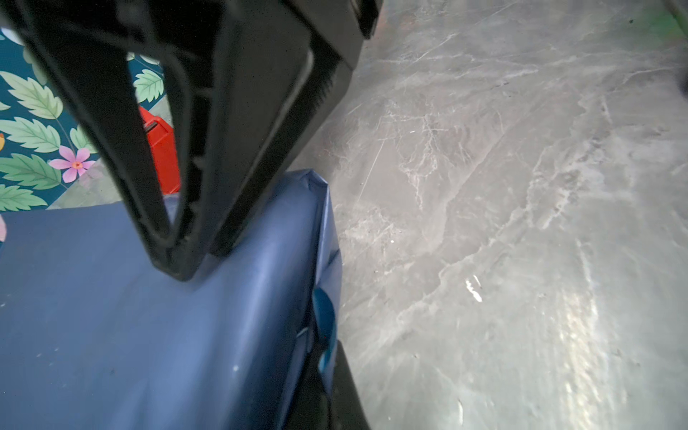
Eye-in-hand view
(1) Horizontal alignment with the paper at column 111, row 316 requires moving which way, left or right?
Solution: left
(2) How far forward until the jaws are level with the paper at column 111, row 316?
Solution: 13 mm
